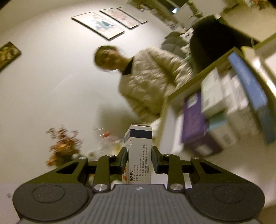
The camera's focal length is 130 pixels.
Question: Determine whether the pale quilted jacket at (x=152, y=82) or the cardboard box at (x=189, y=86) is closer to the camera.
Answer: The cardboard box, it seems.

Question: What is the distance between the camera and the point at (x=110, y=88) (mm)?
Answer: I'd say 1116 mm.

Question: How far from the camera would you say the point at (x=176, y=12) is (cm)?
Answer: Roughly 307.4 cm.

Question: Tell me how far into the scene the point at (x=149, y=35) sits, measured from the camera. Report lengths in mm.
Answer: About 2093 mm.

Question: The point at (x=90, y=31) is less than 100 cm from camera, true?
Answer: Nope.

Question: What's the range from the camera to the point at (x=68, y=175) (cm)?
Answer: The depth is 6.0 cm.

